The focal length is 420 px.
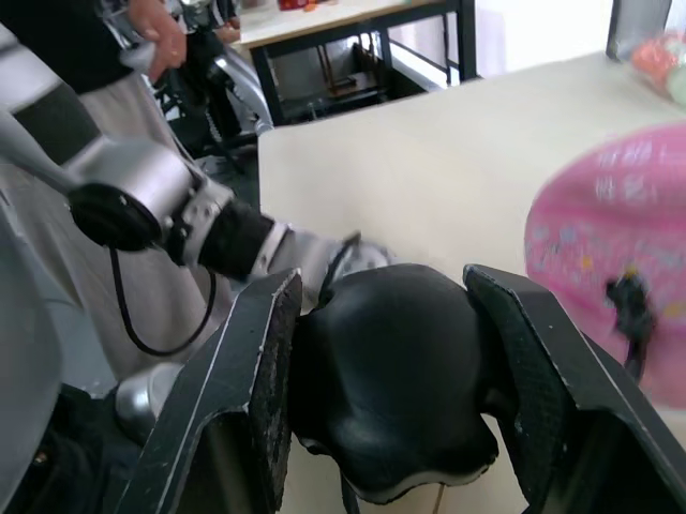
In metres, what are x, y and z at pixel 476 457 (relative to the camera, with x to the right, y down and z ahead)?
(0.022, 0.034, 0.068)

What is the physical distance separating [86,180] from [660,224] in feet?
1.152

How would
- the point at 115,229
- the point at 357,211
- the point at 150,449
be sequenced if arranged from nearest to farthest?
the point at 150,449 < the point at 115,229 < the point at 357,211

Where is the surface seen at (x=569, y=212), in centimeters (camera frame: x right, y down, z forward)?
(13.9, -2.4, 25.1)

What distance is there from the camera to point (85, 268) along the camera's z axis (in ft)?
2.507

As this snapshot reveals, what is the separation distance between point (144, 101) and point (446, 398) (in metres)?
0.873

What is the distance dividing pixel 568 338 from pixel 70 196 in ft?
1.066

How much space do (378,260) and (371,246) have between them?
0.052ft

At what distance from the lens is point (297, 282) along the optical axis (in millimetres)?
94

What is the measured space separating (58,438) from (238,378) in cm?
39.1

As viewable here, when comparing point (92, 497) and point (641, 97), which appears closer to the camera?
point (92, 497)

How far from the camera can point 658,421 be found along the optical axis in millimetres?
56

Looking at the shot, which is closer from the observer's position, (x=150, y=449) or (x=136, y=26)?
(x=150, y=449)

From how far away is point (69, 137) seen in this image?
0.948 feet

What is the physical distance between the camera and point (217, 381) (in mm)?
61

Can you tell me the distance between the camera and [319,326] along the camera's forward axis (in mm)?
83

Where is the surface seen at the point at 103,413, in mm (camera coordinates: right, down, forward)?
(-259, 176, 447)

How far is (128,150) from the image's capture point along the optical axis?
30.5 cm

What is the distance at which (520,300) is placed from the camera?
7.4 cm

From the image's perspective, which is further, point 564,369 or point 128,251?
point 128,251

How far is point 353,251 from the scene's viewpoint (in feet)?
1.019

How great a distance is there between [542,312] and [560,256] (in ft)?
0.703

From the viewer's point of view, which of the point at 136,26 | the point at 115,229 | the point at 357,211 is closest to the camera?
the point at 115,229
